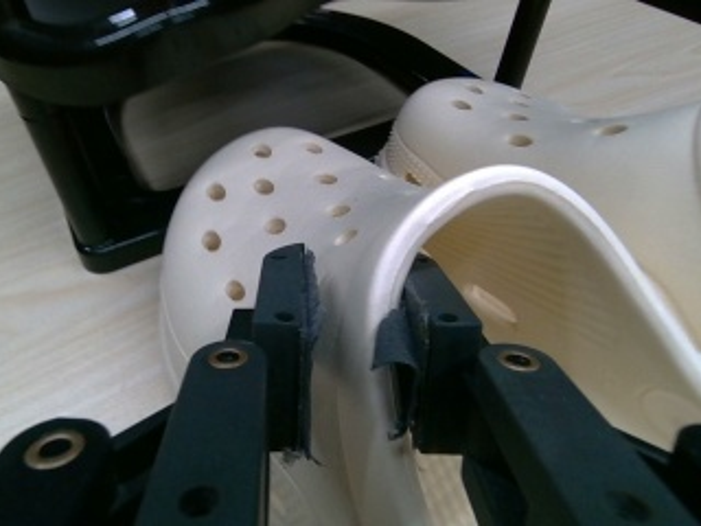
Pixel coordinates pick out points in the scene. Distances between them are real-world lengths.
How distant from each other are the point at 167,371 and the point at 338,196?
0.10m

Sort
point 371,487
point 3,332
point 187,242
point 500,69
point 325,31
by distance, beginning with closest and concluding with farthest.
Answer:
1. point 371,487
2. point 187,242
3. point 3,332
4. point 500,69
5. point 325,31

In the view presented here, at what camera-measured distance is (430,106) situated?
19.8 centimetres

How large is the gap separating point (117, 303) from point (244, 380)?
16.0 centimetres

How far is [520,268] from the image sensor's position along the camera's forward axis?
0.14 meters

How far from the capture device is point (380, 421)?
8.1cm

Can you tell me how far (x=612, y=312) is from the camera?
11.9 centimetres

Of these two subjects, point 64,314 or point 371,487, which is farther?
point 64,314

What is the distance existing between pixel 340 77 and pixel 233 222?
0.23m

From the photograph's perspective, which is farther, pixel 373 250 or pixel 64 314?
pixel 64 314

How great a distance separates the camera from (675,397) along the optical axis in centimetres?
11.0

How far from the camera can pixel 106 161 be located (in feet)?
0.80

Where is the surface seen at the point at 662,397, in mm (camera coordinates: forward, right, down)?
(113, 70, 30)

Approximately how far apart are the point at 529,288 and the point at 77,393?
0.16m

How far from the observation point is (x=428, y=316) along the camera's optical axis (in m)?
0.08

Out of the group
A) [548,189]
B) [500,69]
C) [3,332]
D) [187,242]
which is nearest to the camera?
[548,189]

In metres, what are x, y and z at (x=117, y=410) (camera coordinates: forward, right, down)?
(0.169, -0.087, 0.055)

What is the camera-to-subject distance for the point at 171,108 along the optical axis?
0.999 feet

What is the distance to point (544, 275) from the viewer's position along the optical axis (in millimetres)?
136

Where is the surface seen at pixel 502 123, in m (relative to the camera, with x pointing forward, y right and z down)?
(0.186, 0.057, -0.053)

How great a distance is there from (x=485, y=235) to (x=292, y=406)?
0.09 meters

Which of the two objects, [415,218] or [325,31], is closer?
[415,218]
